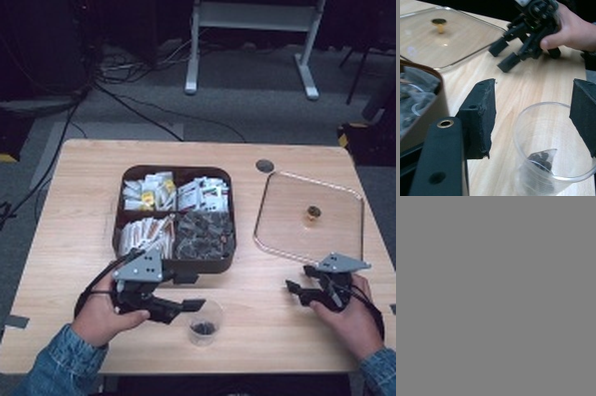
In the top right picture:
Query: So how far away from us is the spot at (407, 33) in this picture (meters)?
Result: 0.425
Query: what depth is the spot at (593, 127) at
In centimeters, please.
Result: 8.0
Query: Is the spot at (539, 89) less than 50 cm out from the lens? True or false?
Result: True.
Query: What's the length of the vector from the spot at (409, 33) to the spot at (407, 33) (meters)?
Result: 0.003
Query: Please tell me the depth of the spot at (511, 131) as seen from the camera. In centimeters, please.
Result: 24.5
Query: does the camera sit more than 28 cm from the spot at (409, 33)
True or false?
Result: True.
